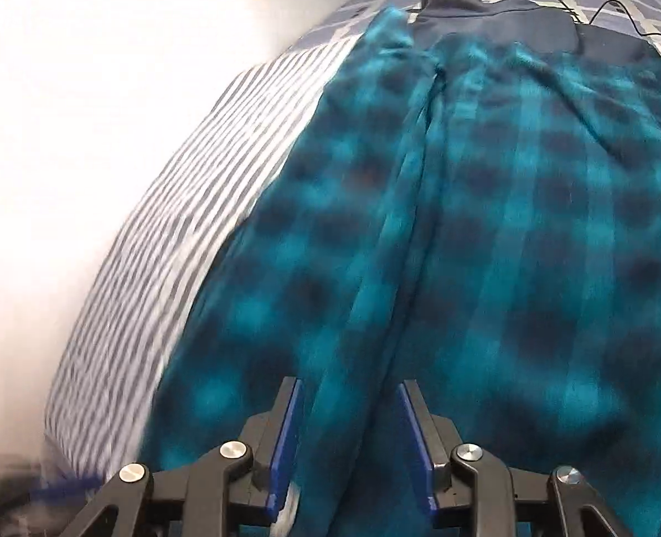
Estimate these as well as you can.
what depth is the surface at x=322, y=360 at
Tell me briefly.
The depth is 19.1 centimeters.
From the surface at x=145, y=292, how far is the surface at x=605, y=354? Tell me briefly.
40.6 centimeters or so.
Between the surface at x=519, y=457 and the surface at x=272, y=427, which is nearer the lens? Tell me briefly.
The nearer one is the surface at x=272, y=427.
Distance of the surface at x=605, y=354 from the lens? Tell me briefly.
The surface at x=605, y=354 sits about 12.8 centimeters away.
From the camera's point of view, which is nearer: the surface at x=145, y=292 or the surface at x=293, y=188? Tell me briefly.
The surface at x=293, y=188 sits closer.
How far is the surface at x=385, y=118 from me, looking through this camera? Tell me briefly.
About 27.0 centimeters.
